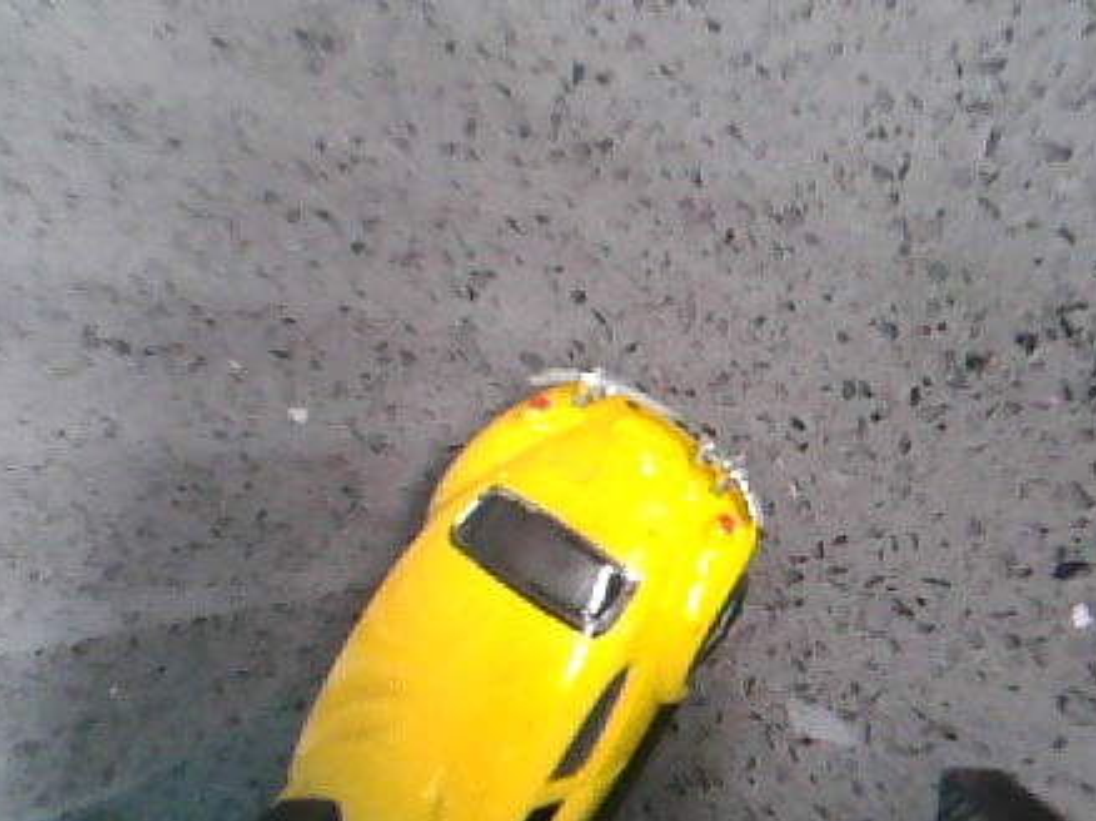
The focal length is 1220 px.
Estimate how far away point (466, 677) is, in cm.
17.1
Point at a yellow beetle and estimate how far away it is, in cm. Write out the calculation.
Pixel: (564, 586)
Endpoints: (361, 617), (619, 769)
Span in pixels = √((619 − 361)² + (769 − 617)²) = 299 px
Physical span ≈ 4.4 cm
Distance = focal length × physical span ÷ span in pixels = 1220 × 4.4 ÷ 299 = 18.0 cm
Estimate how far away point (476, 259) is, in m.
0.208
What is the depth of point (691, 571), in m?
0.177
